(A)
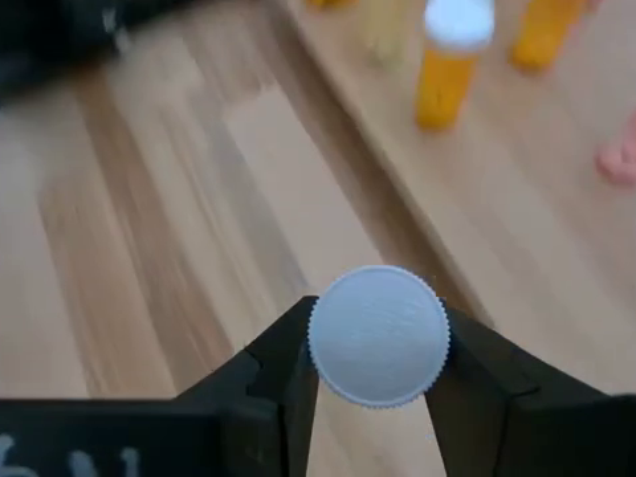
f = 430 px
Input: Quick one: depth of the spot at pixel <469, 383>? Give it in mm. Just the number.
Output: 73
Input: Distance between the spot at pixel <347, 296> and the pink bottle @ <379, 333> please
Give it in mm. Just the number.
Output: 9
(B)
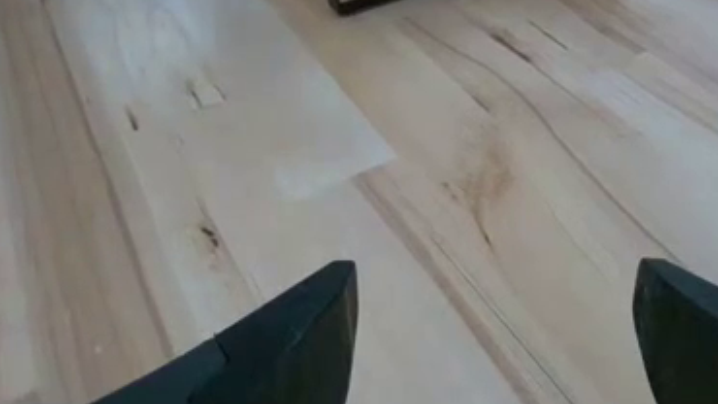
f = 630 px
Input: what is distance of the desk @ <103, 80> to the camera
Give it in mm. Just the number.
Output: 293
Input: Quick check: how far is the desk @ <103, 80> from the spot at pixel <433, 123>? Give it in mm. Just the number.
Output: 150
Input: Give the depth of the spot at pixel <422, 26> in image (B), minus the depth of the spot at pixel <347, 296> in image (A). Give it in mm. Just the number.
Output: 221
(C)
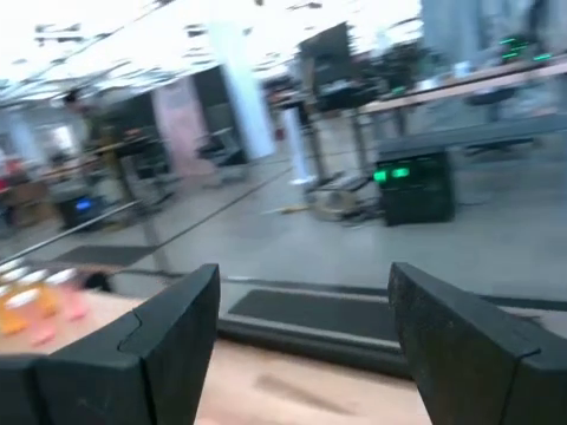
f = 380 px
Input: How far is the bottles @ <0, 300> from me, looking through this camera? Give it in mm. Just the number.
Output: 484
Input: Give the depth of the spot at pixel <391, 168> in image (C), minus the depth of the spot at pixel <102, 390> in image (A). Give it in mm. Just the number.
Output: 2406
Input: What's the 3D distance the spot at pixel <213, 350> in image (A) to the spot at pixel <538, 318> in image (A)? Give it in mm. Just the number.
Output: 159
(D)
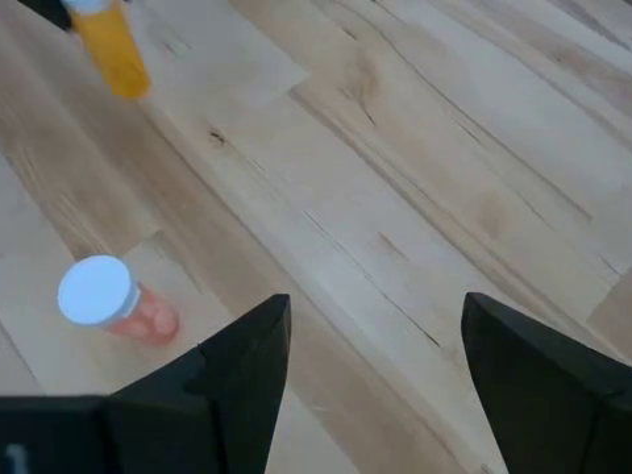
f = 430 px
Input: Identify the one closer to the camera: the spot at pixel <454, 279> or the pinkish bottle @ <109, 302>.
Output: pinkish bottle @ <109, 302>
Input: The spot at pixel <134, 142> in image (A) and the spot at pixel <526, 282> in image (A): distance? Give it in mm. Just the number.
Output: 252
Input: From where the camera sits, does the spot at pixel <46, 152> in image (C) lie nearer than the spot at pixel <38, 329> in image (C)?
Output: no
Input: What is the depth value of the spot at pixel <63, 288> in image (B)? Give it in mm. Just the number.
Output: 214
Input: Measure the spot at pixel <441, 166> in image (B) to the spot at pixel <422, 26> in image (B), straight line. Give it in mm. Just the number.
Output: 98
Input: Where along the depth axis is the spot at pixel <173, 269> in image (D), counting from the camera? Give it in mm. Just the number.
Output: 228
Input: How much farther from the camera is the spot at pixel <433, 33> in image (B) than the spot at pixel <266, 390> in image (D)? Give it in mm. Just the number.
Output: 213
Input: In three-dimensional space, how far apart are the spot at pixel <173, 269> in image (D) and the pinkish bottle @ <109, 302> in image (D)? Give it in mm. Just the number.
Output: 71
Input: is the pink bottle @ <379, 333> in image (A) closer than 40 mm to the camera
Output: no
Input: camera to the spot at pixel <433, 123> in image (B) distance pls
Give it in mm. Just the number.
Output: 252
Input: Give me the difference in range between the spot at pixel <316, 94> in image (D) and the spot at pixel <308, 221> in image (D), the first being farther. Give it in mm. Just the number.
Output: 36
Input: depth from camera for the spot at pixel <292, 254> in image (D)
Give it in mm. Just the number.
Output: 229
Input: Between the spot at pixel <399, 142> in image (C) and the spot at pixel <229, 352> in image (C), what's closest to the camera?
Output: spot at pixel <229, 352> in image (C)
